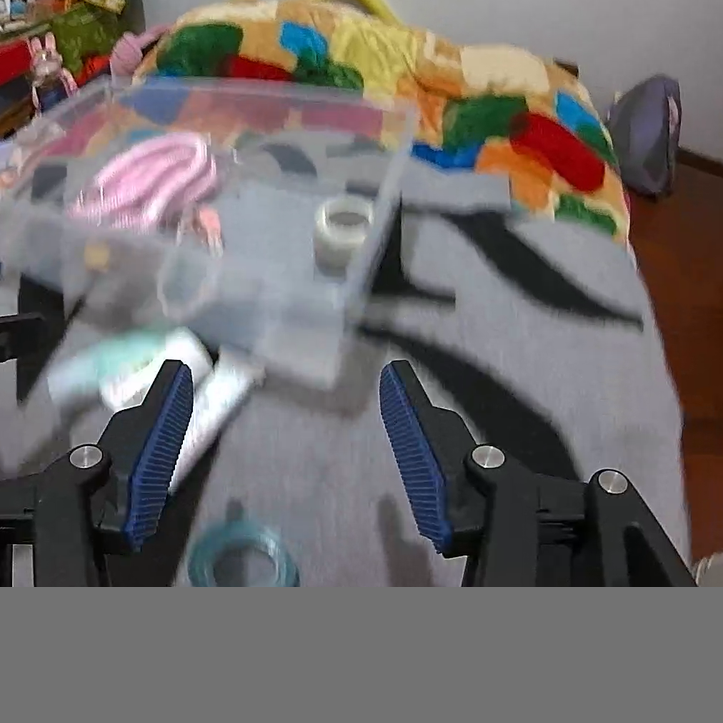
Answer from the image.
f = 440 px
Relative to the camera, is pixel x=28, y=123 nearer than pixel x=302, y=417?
no
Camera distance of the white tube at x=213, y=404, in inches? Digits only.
7.2
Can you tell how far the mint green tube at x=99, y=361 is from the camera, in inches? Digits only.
7.4
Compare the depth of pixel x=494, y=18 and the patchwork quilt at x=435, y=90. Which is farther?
pixel x=494, y=18
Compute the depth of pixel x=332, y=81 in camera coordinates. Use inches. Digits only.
28.9
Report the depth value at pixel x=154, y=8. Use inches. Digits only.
56.8
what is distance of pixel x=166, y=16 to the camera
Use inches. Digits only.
58.1
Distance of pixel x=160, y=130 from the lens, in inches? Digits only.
12.0
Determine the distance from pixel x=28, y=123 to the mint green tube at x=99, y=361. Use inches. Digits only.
50.0
